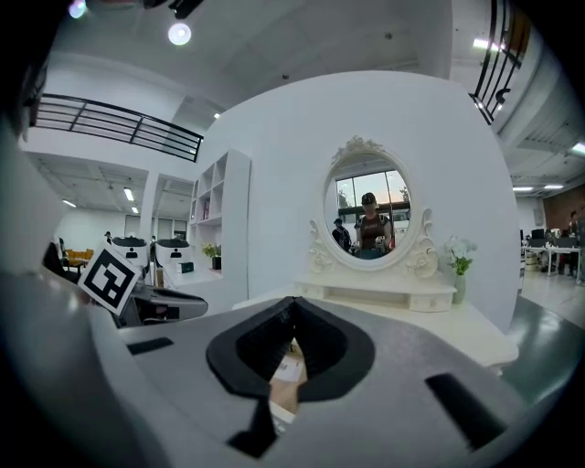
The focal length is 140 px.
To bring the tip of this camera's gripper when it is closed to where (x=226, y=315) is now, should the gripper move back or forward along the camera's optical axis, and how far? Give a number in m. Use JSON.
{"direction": "back", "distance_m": 0.034}

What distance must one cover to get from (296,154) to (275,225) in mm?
559

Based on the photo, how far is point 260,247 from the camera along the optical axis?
112.6cm

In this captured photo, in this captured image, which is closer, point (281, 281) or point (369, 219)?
point (369, 219)

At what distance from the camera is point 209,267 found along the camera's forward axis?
1355 millimetres

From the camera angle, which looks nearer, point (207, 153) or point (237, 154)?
point (237, 154)

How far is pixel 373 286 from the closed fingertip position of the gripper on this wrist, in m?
0.569

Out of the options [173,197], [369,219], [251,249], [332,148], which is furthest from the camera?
[173,197]

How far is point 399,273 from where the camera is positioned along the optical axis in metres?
0.525

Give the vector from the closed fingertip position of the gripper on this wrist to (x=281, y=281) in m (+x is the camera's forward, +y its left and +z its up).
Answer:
(0.852, 0.080, -0.333)

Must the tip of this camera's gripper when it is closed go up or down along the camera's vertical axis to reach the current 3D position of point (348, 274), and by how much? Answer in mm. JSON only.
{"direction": "down", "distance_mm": 184}

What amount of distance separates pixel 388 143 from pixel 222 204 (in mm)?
1242

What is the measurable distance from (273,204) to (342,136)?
686 mm

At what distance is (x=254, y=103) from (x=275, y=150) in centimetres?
120.5

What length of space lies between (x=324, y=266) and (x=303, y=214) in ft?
1.176

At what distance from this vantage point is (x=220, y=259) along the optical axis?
1.294m

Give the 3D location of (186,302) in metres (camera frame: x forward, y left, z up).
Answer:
(0.160, 0.160, -0.109)

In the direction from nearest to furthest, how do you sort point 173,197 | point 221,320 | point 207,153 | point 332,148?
point 221,320
point 332,148
point 207,153
point 173,197

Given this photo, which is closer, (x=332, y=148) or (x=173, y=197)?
(x=332, y=148)

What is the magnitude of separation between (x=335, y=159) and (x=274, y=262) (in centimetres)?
81.9

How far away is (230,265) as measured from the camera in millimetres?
1074

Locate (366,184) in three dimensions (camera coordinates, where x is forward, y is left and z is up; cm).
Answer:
(67.7, -39.8, 24.5)

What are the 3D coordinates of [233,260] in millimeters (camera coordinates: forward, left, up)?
(1100, 516, -272)

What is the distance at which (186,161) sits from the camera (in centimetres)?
253.3

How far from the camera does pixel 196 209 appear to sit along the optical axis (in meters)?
1.485

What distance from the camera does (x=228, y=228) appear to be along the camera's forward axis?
1089 millimetres

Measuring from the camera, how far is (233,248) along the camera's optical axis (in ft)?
3.650
